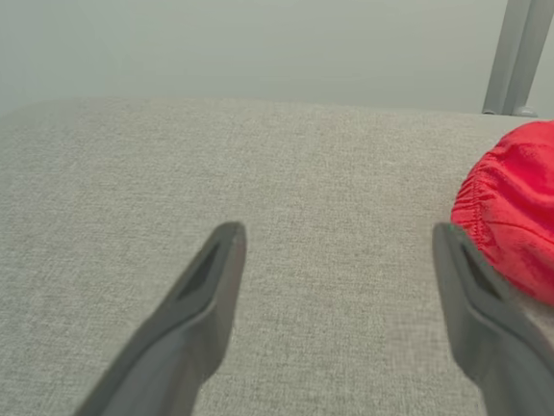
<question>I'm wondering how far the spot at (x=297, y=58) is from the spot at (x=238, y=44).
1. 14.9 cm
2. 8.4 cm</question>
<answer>2</answer>
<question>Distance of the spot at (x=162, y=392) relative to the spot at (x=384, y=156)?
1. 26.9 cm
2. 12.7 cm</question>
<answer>1</answer>
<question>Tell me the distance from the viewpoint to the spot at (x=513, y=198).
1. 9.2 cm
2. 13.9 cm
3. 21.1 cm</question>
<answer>3</answer>
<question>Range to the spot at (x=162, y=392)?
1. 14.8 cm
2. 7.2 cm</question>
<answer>2</answer>
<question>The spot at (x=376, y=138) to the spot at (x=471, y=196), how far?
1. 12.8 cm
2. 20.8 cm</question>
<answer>1</answer>
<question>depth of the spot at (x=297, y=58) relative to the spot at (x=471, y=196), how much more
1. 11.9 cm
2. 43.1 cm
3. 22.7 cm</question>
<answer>2</answer>
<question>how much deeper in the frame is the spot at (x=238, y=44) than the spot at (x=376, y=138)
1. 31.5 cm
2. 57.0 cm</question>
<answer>1</answer>
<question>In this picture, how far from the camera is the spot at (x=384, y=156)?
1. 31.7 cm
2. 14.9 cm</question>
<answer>1</answer>
